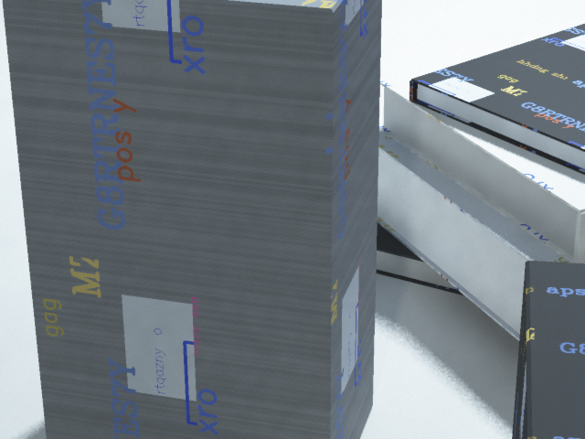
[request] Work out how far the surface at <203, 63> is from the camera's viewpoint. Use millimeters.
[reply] Approx. 386 millimeters.
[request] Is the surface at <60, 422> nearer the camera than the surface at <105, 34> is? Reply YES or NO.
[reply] NO.
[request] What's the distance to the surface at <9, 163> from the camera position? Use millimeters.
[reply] Approx. 677 millimeters.
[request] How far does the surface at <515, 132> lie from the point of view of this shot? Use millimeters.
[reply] Approx. 529 millimeters.
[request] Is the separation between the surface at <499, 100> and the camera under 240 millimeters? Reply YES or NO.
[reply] NO.
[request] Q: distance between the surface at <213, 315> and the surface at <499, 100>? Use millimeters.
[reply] Approx. 174 millimeters.
